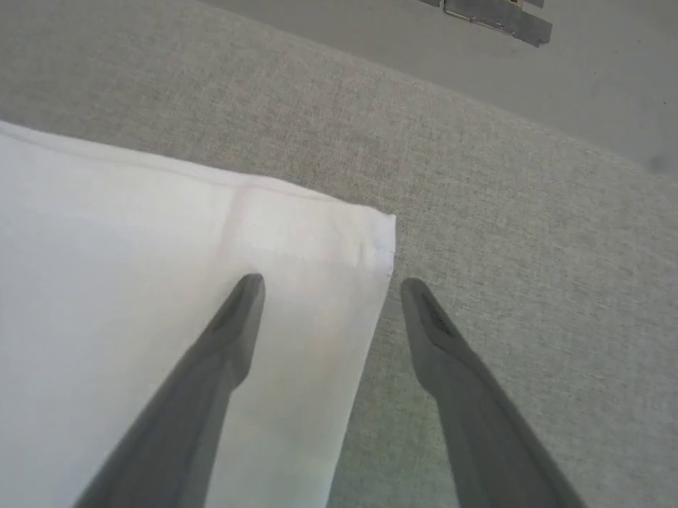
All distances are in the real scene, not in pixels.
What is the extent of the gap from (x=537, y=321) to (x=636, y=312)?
0.039 meters

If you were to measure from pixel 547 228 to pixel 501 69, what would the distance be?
0.507 meters

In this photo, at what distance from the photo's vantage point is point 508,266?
12.3cm

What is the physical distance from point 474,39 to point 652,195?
488 millimetres

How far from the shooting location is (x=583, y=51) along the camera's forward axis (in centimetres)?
54.8

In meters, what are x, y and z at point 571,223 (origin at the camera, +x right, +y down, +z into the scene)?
(0.085, -0.011, 0.132)

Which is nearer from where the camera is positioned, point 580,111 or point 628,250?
point 628,250

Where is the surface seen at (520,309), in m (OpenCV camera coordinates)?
(0.061, 0.019, 0.121)

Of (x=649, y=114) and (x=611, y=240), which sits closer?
(x=611, y=240)

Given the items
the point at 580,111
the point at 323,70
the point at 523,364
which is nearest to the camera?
the point at 523,364

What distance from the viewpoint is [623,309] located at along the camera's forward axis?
0.126 metres

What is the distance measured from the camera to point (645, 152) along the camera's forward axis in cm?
54.6

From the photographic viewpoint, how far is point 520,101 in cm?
52.5

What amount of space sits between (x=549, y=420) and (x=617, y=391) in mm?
27

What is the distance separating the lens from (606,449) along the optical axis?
116mm

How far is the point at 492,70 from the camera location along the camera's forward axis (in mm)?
525

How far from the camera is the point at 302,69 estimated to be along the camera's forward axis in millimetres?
138

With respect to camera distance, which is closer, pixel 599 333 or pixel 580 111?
pixel 599 333

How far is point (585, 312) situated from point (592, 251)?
23 millimetres

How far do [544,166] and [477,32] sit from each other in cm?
50.7

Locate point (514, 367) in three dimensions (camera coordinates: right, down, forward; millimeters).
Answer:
(58, 38, 117)

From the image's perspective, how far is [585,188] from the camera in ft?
0.460

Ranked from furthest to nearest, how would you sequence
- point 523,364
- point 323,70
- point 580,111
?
point 580,111
point 323,70
point 523,364
